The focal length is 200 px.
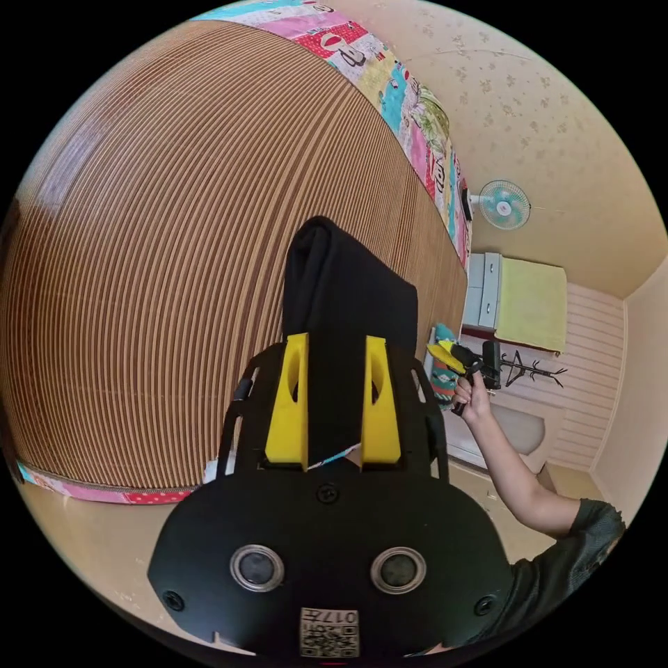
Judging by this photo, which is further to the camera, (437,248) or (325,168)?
(437,248)

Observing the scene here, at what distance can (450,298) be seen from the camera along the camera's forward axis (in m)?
0.786

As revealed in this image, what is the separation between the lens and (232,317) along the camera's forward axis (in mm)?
184

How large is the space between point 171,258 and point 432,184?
2.427 feet

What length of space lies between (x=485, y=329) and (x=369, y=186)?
82.39 inches

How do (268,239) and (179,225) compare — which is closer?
(179,225)

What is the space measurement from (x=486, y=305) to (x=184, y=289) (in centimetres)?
226.0

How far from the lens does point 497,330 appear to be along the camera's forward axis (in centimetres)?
165.7

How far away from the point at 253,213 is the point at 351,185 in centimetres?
17.9

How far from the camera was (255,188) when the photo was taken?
162mm

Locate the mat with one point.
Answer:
(174,243)

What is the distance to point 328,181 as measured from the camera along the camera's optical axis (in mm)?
220

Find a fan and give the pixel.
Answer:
(502, 204)

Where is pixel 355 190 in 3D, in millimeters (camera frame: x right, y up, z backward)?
(28, 243, -264)

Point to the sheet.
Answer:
(418, 118)

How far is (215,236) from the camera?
0.491ft

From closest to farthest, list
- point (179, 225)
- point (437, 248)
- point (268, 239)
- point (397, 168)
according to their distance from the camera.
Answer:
point (179, 225) < point (268, 239) < point (397, 168) < point (437, 248)

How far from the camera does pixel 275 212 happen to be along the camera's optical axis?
186 millimetres

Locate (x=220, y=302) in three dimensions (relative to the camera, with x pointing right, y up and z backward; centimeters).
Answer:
(-11.6, 3.7, -17.1)

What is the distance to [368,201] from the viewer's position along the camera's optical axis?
289mm
